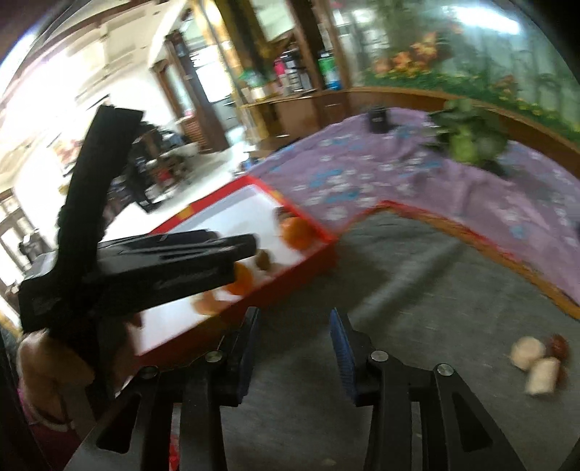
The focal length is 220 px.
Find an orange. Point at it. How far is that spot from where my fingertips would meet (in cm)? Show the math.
Where the fingertips would meet: at (294, 319), depth ≈ 12.9 cm
Orange: at (242, 285), depth ≈ 20.9 cm
Ahead = object depth − fingertip depth = 20.9 − 12.9 = 8.0 cm
Right of the fingertips ≈ -4.9 cm
Down from the fingertips ≈ -1.0 cm
Total distance = √(ahead² + right² + down²) = √(8.0² + (-4.9)² + (-1.0)²) = 9.4 cm
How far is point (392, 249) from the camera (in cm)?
21.1
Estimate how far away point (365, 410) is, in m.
0.126
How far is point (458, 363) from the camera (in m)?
0.122
